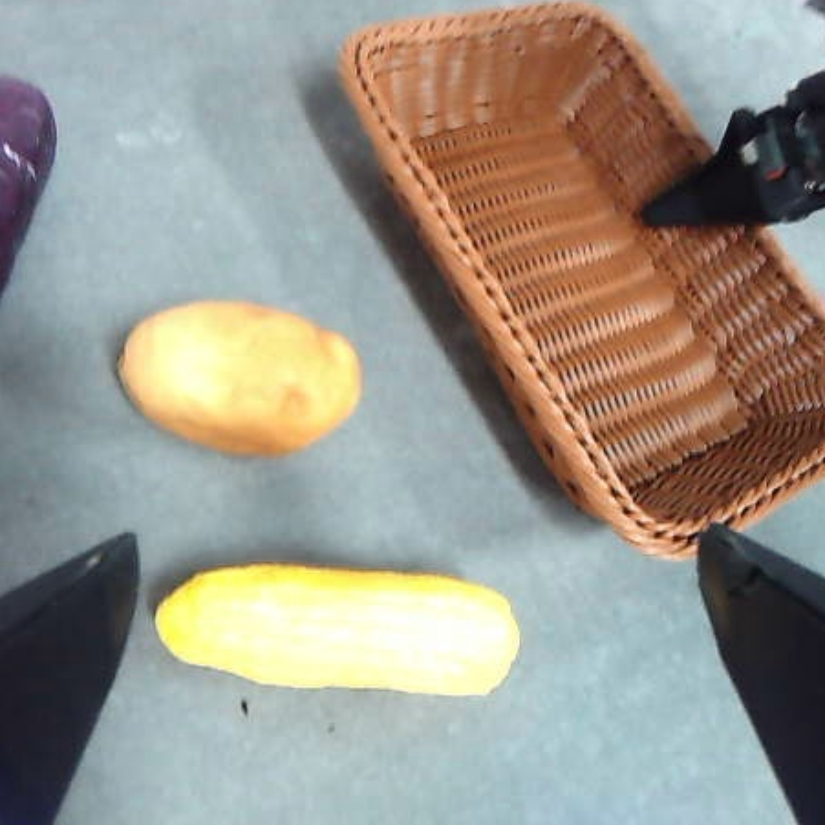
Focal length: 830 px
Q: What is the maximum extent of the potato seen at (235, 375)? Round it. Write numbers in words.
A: nine centimetres
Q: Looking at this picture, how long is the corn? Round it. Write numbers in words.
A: thirteen centimetres
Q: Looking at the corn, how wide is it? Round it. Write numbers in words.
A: four centimetres
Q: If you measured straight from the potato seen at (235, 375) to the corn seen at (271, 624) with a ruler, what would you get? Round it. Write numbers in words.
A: nine centimetres
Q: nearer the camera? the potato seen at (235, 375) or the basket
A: the potato
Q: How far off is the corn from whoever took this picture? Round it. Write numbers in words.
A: twenty-nine centimetres
